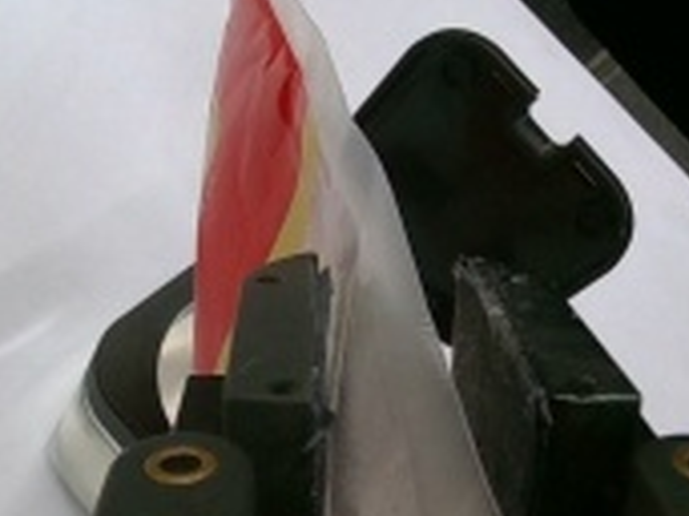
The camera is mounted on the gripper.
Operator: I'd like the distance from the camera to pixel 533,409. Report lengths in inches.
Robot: 3.2 in
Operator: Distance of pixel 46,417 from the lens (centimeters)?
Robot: 28.2 cm
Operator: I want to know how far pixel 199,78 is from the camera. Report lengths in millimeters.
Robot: 371 mm
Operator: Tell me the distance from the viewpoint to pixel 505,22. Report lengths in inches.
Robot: 18.6 in
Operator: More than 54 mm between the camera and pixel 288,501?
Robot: yes
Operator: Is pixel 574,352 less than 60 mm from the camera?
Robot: no
